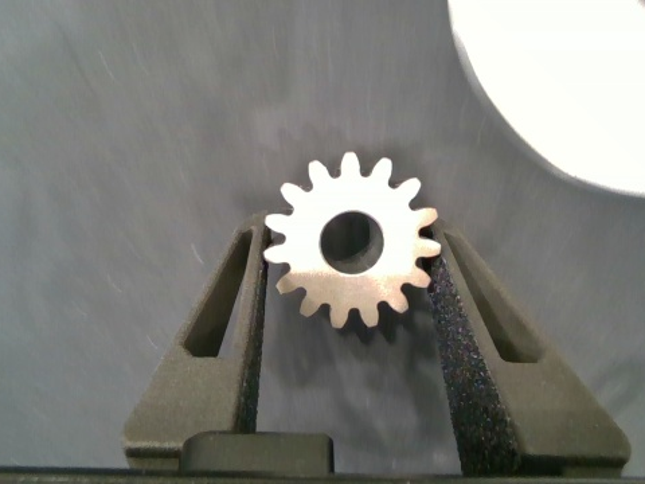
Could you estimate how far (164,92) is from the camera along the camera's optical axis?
12.7 cm

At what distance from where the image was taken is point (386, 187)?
0.356ft

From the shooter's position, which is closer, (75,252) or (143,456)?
(143,456)

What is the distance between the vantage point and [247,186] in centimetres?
13.1

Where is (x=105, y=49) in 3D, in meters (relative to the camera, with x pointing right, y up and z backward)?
(-0.064, 0.057, -0.125)

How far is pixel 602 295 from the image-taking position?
141 mm

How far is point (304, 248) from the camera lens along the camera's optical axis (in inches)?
4.27

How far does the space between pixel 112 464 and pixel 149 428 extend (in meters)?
0.102

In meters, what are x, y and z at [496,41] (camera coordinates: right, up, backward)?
(0.050, 0.058, -0.126)

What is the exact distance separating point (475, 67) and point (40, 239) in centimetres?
14.1

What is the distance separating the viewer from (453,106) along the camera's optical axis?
12.9cm

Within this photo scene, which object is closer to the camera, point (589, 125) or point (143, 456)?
point (143, 456)

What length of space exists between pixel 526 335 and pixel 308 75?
90 mm

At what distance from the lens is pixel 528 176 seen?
133 millimetres

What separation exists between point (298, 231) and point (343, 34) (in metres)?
0.061

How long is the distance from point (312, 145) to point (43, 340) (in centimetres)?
10.6

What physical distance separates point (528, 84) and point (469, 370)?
3.50 inches

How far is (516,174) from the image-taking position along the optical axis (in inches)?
5.24

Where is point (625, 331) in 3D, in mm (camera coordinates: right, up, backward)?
(98, -29, -143)

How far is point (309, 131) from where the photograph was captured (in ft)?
0.423
